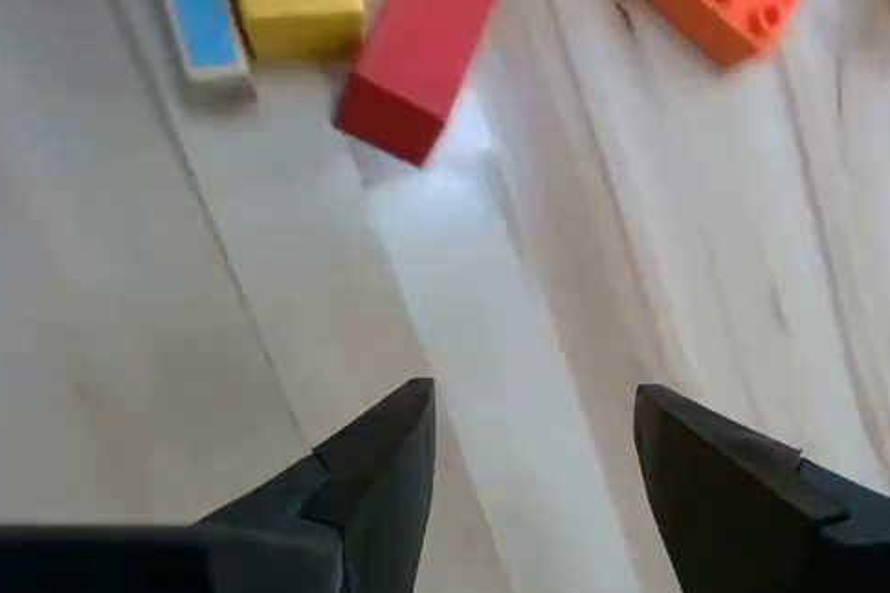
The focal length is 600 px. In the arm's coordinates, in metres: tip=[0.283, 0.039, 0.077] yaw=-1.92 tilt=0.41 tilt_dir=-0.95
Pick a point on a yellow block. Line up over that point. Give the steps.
Yellow block: pixel (300, 4)
Spot straight below the gripper: (455, 357)
Offset right in the image ≈ -0.045 m
Offset up in the image ≈ 0.092 m
Image right, in the arm's axes = (cos(yaw), sin(yaw)) = (cos(-1.92), sin(-1.92)) = (-0.342, -0.940)
Image up, in the arm's axes = (-sin(yaw), cos(yaw)) = (0.940, -0.342)
Move = offset right × image right + offset up × image up = -0.045 × (-0.342, -0.940) + 0.092 × (0.940, -0.342) = (0.102, 0.011) m
Goal = tip + move = (0.283, 0.039) + (0.102, 0.011) = (0.385, 0.050) m
Distance to move = √(0.102² + 0.011²) = 0.103 m
Lined up before moving (within 0.02 m)? 0.103 ≥ 0.02, so no
